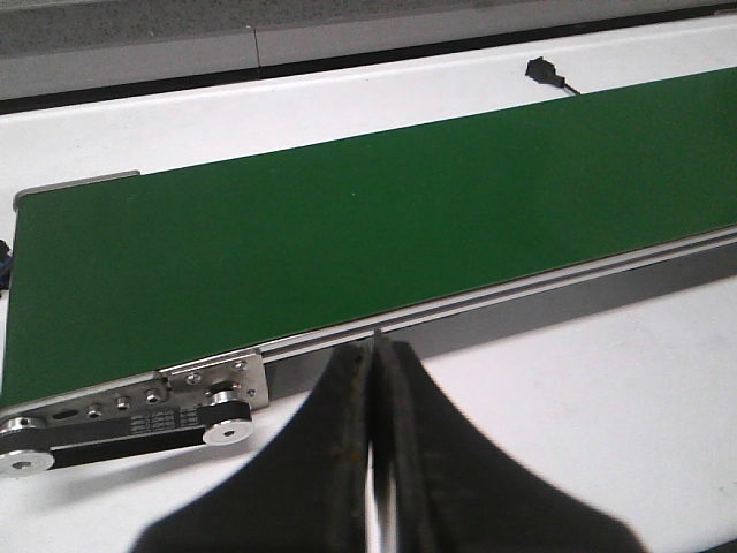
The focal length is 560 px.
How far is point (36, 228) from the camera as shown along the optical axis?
350 millimetres

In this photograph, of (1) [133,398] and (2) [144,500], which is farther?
(2) [144,500]

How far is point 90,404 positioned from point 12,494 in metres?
0.09

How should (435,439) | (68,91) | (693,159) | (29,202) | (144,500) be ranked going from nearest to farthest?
(435,439), (144,500), (29,202), (693,159), (68,91)

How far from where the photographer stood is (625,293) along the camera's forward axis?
41.0 cm

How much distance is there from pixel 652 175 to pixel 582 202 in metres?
0.06

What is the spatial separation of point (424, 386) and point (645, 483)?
30.1 centimetres

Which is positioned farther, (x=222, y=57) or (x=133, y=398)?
(x=222, y=57)

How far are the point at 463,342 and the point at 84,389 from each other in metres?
0.23

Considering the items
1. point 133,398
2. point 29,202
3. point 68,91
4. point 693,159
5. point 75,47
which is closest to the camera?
point 133,398

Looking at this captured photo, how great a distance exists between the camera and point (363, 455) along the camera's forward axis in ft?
0.29

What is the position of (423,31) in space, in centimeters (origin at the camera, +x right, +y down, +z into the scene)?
(5.5, -22.3, 57.8)

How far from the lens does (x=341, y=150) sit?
402mm

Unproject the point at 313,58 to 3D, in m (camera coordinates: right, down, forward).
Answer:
(-0.056, -0.194, 0.570)

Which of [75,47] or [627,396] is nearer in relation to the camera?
[627,396]

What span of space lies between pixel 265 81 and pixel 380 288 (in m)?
0.32

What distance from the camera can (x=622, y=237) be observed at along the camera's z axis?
356mm

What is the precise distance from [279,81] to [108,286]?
12.09 inches

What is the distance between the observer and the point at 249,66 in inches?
21.96

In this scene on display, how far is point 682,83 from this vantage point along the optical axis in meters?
0.46

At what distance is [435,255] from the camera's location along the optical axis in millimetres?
345

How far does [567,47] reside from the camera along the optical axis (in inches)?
24.12

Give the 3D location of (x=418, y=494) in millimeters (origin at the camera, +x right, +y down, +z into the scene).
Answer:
(6, 29, 68)
